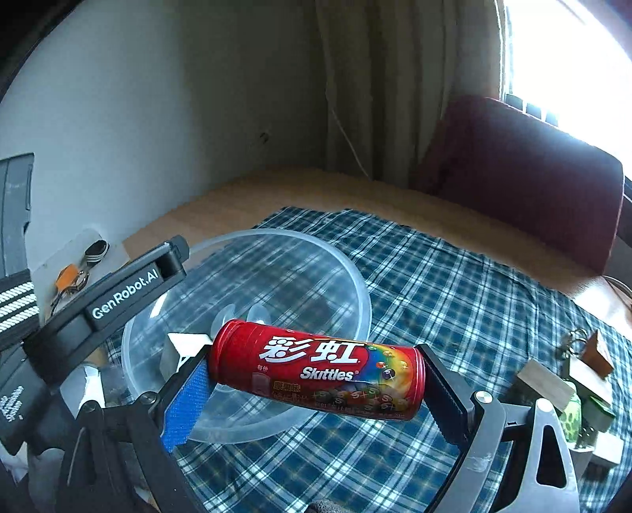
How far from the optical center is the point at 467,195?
17.18 inches

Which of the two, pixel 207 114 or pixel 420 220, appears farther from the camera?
pixel 207 114

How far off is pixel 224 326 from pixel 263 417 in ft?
0.30

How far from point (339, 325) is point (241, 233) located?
0.525 ft

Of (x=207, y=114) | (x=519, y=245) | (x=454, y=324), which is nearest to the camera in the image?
(x=454, y=324)

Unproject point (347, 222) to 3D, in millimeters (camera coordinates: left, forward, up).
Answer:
(-45, 345, 78)

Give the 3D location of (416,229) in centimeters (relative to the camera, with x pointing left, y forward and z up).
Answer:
(-14.5, 32.9, 6.8)

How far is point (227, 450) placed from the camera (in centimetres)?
13.0

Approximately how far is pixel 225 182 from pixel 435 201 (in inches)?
19.51

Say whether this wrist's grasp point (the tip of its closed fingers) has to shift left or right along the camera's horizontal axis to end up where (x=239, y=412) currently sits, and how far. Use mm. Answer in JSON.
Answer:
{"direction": "left", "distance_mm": 59}

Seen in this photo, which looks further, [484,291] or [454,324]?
[484,291]

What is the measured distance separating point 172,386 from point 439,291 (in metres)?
0.25

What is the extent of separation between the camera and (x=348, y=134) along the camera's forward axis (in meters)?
0.63

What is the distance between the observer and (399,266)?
270 millimetres

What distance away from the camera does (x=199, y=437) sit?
0.11 metres

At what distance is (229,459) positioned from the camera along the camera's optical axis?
12.5 cm

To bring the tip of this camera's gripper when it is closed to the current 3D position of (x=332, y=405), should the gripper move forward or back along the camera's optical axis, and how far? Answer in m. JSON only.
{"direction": "back", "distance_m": 0.046}

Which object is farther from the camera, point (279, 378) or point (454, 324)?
point (454, 324)

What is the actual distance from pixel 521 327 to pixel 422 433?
159mm

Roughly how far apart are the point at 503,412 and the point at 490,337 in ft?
0.55

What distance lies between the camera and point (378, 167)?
67.3 cm

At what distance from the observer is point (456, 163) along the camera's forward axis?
0.43 meters

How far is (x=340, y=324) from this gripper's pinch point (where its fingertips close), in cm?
8.7

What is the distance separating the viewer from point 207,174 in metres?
0.52

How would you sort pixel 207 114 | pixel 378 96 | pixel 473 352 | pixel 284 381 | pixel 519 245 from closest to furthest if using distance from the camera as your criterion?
pixel 284 381 < pixel 473 352 < pixel 519 245 < pixel 207 114 < pixel 378 96

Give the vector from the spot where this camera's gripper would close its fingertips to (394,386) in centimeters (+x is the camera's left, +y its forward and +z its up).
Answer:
(-2.8, -4.9, -0.5)

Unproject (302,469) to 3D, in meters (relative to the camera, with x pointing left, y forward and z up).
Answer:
(0.010, 0.122, -0.127)
